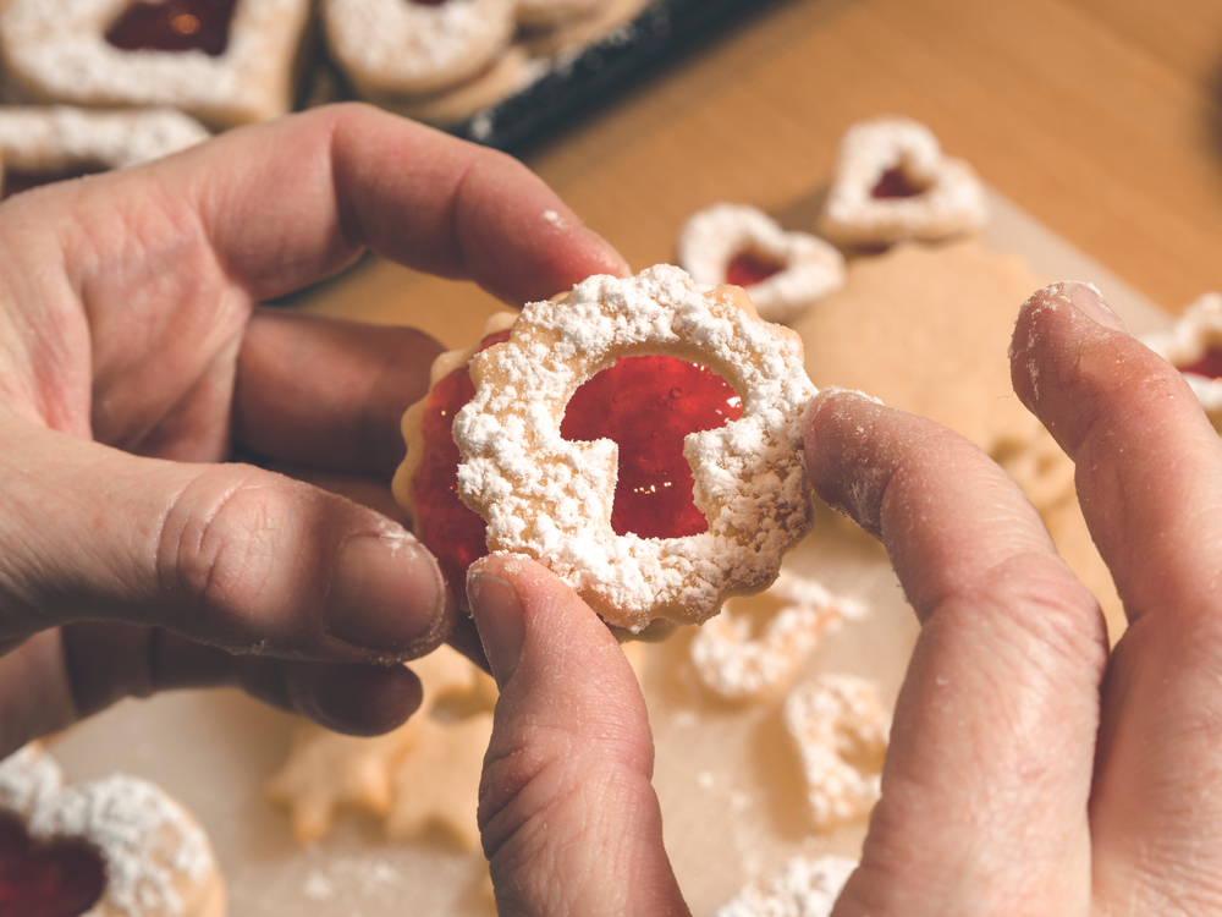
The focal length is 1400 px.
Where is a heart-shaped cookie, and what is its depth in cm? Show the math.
Position in the image: (898, 187)
Endpoints: (831, 182), (984, 195)
Apparent size = sqrt((984 - 831)**2 + (195 - 182)**2) = 154 px
Real size ~ 3.0 cm
Distance = focal length * real size / apparent size = 1400 * 3.0 / 154 = 27.3 cm
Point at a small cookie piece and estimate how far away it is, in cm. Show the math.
Position in the image: (582, 475)
Endpoints: (472, 364), (805, 530)
Apparent size = sqrt((805 - 472)**2 + (530 - 364)**2) = 372 px
Real size ~ 4.4 cm
Distance = focal length * real size / apparent size = 1400 * 4.4 / 372 = 16.6 cm
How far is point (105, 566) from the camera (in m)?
0.16
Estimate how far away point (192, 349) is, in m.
0.22
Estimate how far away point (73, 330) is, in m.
0.19
